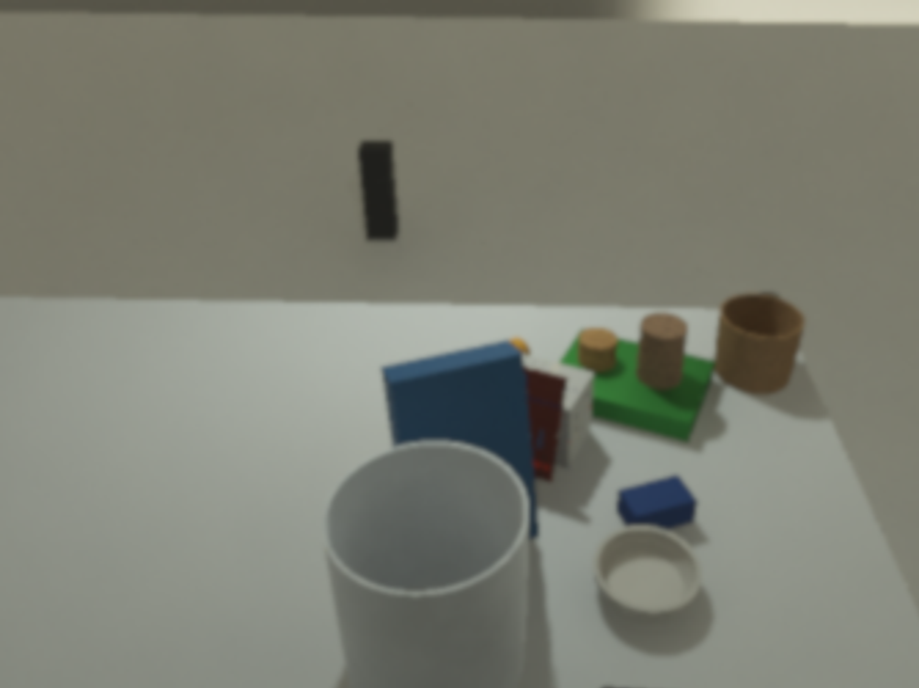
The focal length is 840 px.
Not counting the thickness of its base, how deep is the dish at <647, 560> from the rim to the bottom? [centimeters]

1.9 cm

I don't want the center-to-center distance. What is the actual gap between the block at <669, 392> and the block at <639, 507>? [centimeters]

7.8 cm

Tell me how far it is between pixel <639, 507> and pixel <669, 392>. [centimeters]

17.5 cm

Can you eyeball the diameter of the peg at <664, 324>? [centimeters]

4.9 cm

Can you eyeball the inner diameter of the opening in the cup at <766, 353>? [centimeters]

8.5 cm

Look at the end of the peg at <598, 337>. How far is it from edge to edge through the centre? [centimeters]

4.3 cm

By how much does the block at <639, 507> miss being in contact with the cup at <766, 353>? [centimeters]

18.4 cm

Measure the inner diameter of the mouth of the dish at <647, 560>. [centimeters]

8.0 cm

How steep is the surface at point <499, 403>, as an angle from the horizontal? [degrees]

75 deg

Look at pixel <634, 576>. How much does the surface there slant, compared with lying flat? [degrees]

0 deg

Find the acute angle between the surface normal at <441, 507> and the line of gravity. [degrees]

89 deg

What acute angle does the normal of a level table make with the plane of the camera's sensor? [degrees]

35 deg

